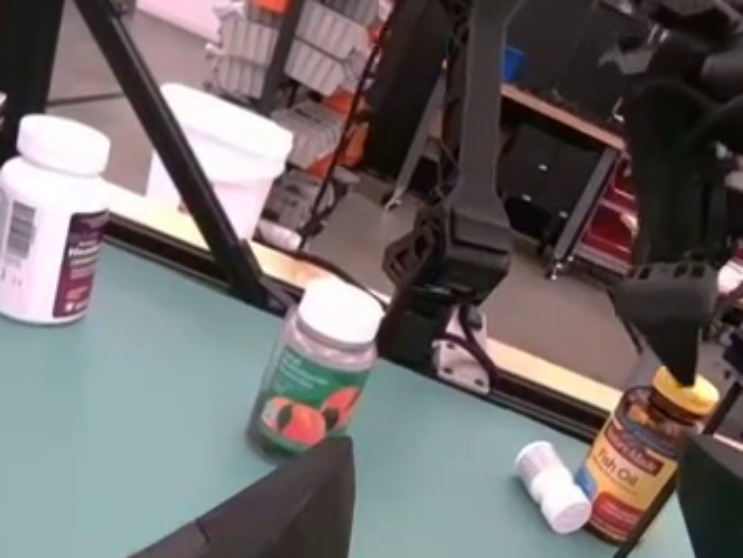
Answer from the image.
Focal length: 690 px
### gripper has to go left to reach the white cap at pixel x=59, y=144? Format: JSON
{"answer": true}

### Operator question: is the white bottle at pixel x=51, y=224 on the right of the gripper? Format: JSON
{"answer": false}

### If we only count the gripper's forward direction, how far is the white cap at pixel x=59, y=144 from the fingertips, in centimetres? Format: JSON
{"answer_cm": 34.4}

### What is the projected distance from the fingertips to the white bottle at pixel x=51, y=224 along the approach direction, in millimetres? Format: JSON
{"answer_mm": 334}

